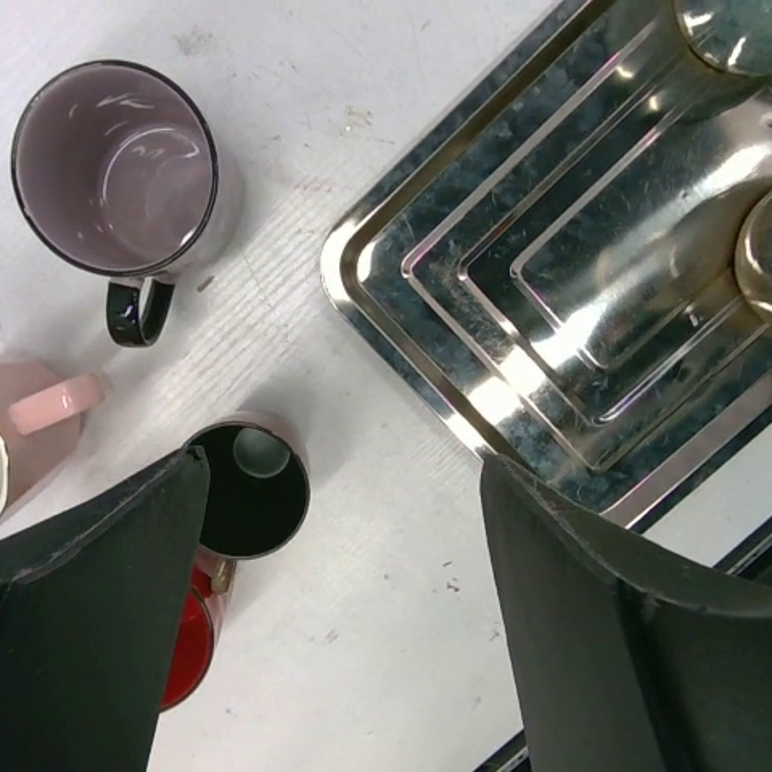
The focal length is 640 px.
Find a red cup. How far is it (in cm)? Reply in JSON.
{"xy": [206, 602], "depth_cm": 31.1}
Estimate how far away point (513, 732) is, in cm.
41.6
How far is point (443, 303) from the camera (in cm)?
36.4
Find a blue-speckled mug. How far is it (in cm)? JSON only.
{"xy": [742, 36], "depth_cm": 30.1}
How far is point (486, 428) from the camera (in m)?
0.375
